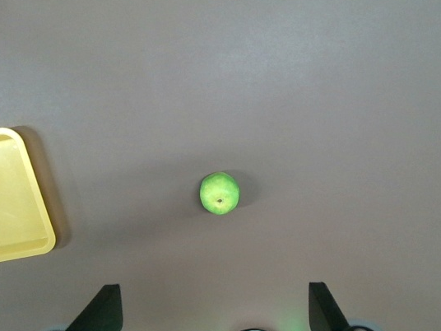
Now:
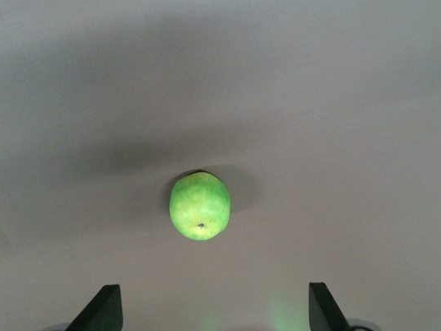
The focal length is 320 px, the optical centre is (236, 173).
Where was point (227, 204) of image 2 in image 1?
[237, 188]
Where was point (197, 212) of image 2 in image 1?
[217, 189]
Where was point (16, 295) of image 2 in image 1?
[78, 270]
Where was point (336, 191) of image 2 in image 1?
[313, 191]
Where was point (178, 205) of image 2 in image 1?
[206, 186]
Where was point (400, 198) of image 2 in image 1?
[360, 200]
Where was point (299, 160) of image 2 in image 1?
[286, 167]
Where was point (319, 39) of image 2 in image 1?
[292, 90]
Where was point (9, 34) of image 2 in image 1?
[122, 85]
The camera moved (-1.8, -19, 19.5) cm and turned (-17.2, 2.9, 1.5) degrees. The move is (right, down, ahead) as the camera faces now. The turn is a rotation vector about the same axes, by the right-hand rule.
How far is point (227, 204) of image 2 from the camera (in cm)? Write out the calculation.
Match in image 1: (237, 188)
Lens distortion: small
Without the rotation = (237, 188) rotated by (17.2, -2.9, -1.5) degrees = (220, 90)
Parallax in y = 90 − 204 = -114 px
Pixels from centre = 90 − 173 = -83 px
Depth = (focal length × move down − pixels from centre × move ahead) / parallax = (320 × (-19) − (-83) × 19.5) / (-114) = (-6080 − (-1618.5)) / (-114) = -4461.5 / (-114) = 39.1 cm
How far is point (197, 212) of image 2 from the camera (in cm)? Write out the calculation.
Match in image 1: (217, 189)
Lens distortion: small
Without the rotation = (217, 189) rotated by (17.2, -2.9, -1.5) degrees = (199, 92)
Parallax in y = 92 − 212 = -120 px
Pixels from centre = 92 − 173 = -81 px
Depth = (focal length × move down − pixels from centre × move ahead) / parallax = (320 × (-19) − (-81) × 19.5) / (-120) = (-6080 − (-1579.5)) / (-120) = -4500.5 / (-120) = 37.5 cm
